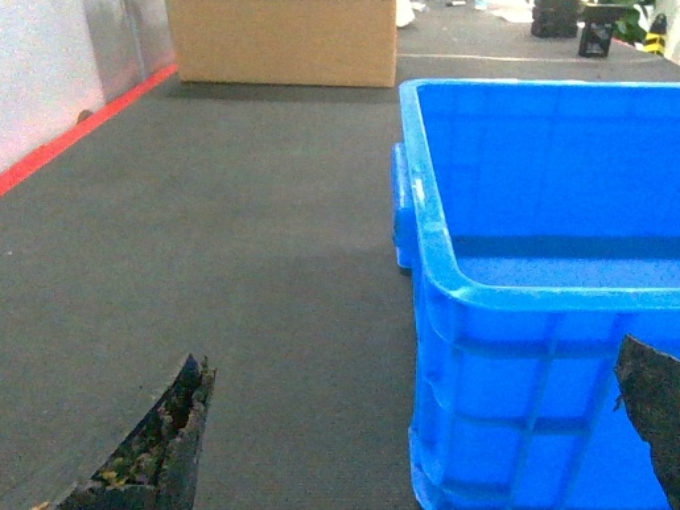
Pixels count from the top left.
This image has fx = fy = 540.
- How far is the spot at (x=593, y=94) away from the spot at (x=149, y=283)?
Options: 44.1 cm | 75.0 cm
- 44.1 cm
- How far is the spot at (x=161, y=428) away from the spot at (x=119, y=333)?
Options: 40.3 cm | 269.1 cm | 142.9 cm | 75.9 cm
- 40.3 cm
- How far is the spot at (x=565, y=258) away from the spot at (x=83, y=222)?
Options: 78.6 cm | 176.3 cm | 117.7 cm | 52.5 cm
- 52.5 cm
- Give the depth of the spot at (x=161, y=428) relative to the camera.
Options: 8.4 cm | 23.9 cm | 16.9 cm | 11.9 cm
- 8.4 cm
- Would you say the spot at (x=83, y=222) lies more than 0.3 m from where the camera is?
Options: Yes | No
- Yes
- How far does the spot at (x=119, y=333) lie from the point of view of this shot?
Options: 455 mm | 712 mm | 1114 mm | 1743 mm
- 455 mm
